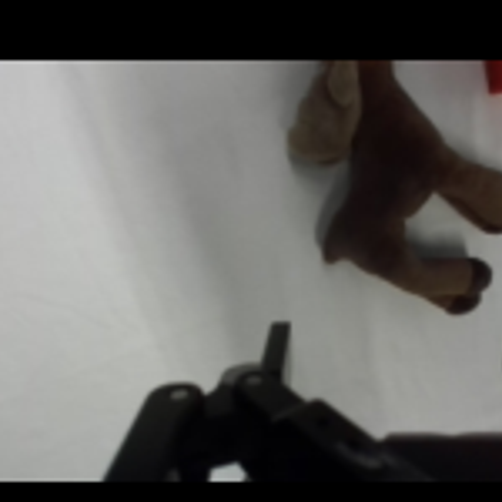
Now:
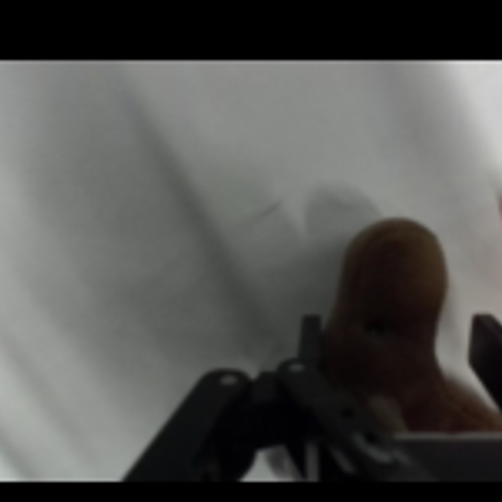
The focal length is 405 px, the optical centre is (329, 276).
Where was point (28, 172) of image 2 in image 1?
out of view
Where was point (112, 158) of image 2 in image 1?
out of view
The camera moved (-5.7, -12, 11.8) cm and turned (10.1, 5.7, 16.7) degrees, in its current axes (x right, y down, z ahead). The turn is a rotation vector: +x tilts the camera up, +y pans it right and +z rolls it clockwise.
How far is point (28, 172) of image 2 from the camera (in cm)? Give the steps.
Same point in image 1: out of view, so can't triangulate
Estimated depth ≈ 14.3 cm
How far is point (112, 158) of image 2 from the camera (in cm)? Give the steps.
Same point in image 1: out of view, so can't triangulate
Estimated depth ≈ 14.8 cm
